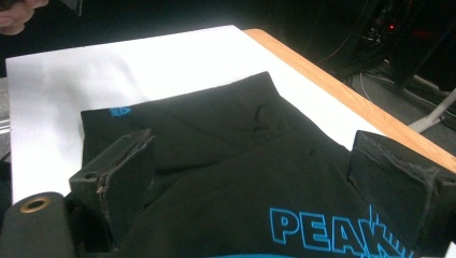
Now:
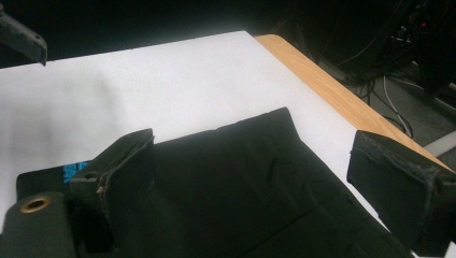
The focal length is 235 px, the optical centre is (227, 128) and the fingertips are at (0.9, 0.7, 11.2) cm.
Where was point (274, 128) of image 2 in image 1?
[257, 88]
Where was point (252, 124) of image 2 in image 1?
[236, 86]
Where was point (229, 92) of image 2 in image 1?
[222, 67]
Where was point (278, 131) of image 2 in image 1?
[260, 90]
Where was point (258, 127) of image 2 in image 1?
[242, 88]
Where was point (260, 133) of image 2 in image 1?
[243, 93]
